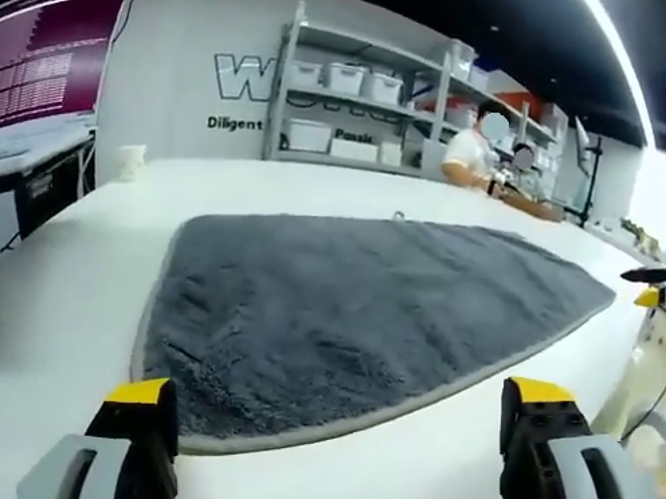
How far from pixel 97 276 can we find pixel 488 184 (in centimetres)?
175.5

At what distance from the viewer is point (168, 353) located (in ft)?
0.446

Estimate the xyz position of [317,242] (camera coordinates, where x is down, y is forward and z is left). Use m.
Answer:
(-0.009, 0.336, 0.018)

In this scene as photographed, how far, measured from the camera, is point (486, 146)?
155.1 cm

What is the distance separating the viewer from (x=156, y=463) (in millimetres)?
50

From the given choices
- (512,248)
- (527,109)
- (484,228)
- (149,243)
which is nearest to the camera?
(149,243)

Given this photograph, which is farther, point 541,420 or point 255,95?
point 255,95

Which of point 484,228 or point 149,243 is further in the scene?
point 484,228

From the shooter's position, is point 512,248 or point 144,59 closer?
point 512,248

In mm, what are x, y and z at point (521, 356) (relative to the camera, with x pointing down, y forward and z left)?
(88, 188, -158)

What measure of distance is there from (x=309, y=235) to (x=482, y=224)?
49.8 centimetres

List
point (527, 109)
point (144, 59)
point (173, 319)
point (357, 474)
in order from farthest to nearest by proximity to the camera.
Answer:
point (527, 109) → point (144, 59) → point (173, 319) → point (357, 474)

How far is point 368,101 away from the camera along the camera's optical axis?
2153mm

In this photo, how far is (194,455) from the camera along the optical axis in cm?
9.3

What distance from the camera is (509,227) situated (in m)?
0.700

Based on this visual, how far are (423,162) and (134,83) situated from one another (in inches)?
100.60

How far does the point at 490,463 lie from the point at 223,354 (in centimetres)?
16.3

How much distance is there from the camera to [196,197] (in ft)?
1.544

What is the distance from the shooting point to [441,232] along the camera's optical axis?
0.451m

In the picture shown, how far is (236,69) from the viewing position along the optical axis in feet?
7.180

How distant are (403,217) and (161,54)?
2.676 meters

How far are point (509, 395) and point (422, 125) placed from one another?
3.432 m

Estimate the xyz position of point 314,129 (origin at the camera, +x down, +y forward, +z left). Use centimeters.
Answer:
(-105.7, 234.9, 16.1)
